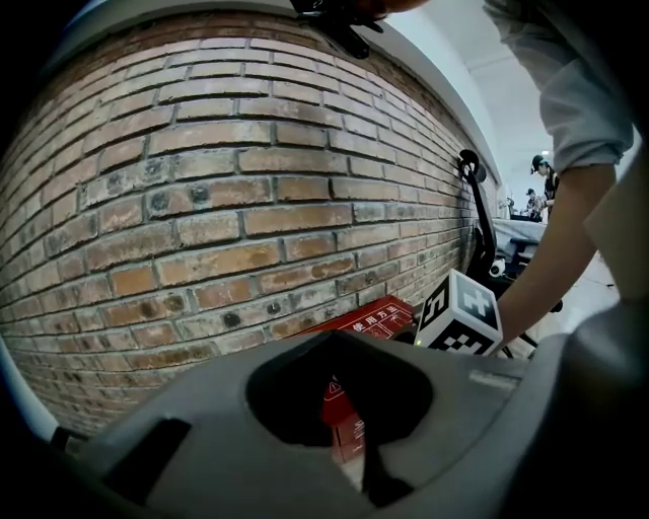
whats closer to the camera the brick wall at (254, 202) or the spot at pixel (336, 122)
the brick wall at (254, 202)

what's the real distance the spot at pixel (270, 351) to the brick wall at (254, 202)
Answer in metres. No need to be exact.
0.26m

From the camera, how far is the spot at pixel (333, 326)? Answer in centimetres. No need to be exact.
33cm

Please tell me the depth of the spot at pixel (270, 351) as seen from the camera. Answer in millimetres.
71mm

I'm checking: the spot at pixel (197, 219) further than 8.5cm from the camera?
yep

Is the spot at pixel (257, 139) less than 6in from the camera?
nope

